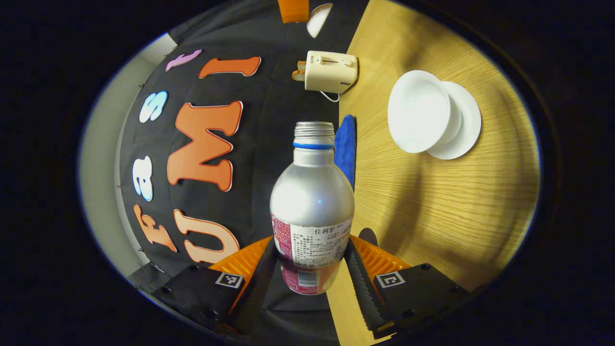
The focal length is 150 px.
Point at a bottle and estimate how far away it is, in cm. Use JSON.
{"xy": [313, 196], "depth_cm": 8.7}
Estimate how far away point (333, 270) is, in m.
0.109
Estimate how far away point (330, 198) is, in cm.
8.9
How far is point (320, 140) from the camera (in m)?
0.090
